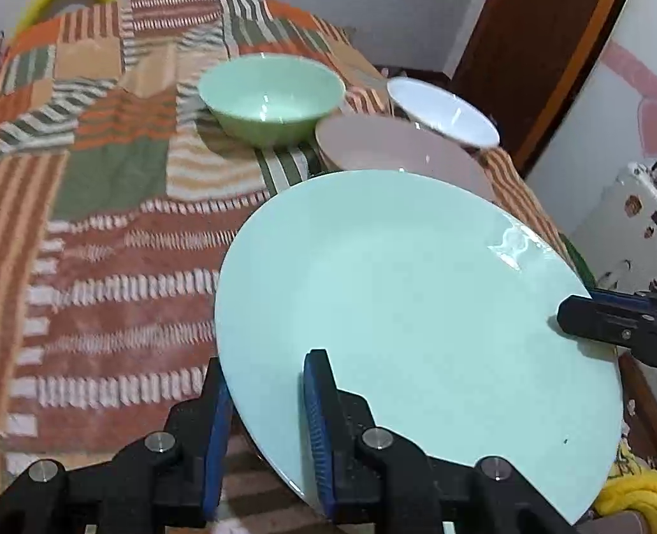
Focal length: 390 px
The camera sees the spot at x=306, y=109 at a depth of 15.4 inches.
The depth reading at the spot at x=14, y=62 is 17.0 inches.
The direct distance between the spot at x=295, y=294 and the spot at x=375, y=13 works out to 79.4 inches.
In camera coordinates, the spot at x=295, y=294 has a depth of 5.4 inches.
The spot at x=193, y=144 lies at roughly 13.3 inches from the camera.
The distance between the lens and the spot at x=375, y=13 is 65.8 inches.
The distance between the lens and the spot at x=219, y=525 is 6.2 inches.
